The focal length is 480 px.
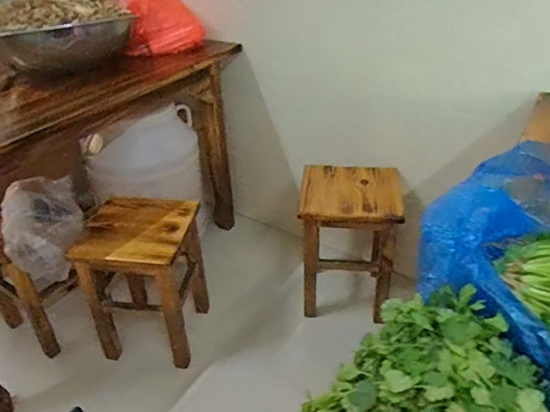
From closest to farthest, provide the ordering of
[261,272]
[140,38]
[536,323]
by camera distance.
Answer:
[536,323], [140,38], [261,272]

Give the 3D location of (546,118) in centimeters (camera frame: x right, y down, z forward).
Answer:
(56.6, -18.4, 103.2)

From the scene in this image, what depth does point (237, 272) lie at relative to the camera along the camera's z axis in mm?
1788

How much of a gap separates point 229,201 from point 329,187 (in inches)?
25.67

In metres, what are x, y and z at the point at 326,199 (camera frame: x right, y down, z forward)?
(0.144, -0.018, 1.353)

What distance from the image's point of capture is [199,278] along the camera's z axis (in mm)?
1362

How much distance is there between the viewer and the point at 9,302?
1501mm

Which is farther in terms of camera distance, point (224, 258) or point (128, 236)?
point (224, 258)

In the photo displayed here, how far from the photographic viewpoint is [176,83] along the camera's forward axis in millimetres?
1543

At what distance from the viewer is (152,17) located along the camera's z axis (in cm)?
155.7

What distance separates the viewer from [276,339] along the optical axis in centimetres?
155.4

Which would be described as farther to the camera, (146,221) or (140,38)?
(140,38)

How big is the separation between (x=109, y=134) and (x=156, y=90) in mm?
215

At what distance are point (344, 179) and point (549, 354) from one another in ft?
3.329

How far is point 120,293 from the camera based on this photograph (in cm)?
137.2

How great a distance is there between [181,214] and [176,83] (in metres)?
0.487

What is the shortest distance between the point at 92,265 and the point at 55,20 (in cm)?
70.6

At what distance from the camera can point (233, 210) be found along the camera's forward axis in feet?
6.432

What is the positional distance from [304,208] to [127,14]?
0.837 meters

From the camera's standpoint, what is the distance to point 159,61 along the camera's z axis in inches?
60.98

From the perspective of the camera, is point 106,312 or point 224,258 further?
point 224,258

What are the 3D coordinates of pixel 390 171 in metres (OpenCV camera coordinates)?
(0.347, -0.104, 1.474)

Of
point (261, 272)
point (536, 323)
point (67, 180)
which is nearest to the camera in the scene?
point (536, 323)
